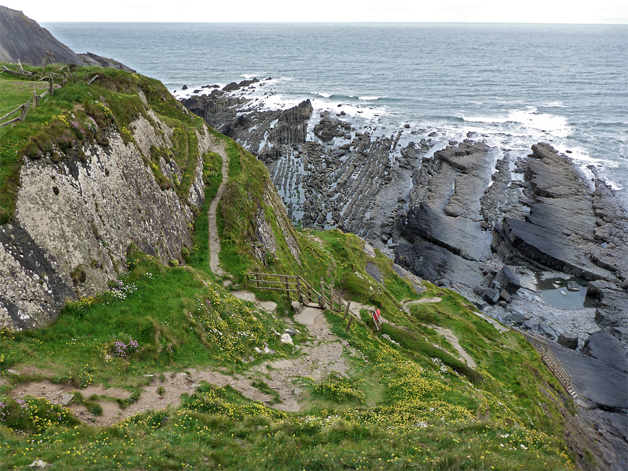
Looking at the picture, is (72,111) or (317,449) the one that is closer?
(317,449)

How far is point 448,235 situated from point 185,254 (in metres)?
41.5

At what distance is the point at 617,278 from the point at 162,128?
190ft

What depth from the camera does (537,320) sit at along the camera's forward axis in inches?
1726

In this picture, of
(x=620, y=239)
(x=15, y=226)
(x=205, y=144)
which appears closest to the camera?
(x=15, y=226)

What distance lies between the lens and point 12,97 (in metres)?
25.8

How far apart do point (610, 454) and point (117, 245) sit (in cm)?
3602

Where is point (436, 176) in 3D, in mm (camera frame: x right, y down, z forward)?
(24534, -11830, 75125)

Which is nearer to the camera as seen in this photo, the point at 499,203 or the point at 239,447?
the point at 239,447

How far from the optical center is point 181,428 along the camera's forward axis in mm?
13719

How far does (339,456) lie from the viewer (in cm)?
1295

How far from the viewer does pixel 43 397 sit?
1295 centimetres

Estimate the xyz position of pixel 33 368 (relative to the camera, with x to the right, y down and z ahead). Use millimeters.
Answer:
(-10556, 5021, 14102)

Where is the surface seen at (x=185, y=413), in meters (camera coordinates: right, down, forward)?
(-4.94, 6.84, 14.43)

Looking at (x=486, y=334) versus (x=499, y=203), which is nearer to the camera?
(x=486, y=334)

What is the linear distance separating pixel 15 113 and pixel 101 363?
16155 mm

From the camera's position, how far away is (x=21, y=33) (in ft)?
245

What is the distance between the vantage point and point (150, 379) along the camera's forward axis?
16.2 metres

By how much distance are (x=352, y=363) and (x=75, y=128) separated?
72.5ft

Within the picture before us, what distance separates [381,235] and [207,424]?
48442 millimetres

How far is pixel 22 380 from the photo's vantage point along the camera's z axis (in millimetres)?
13398

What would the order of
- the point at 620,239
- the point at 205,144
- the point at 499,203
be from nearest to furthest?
the point at 205,144
the point at 620,239
the point at 499,203

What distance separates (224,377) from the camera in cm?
1831
